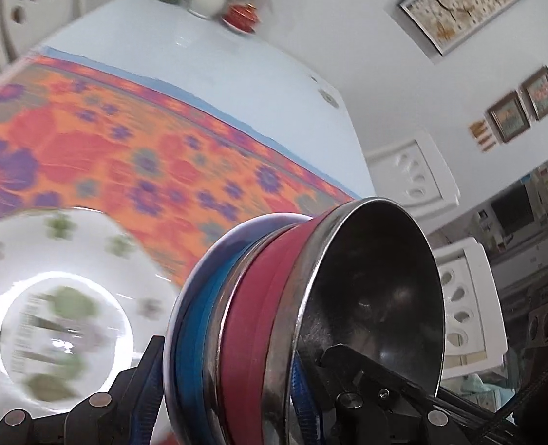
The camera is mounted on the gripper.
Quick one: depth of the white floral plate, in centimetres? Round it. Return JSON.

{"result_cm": 17}

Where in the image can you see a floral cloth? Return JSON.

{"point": [113, 146]}

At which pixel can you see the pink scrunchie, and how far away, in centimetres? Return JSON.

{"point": null, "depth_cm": null}

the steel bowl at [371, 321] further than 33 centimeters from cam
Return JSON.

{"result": false}

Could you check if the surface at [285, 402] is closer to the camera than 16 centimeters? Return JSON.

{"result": true}

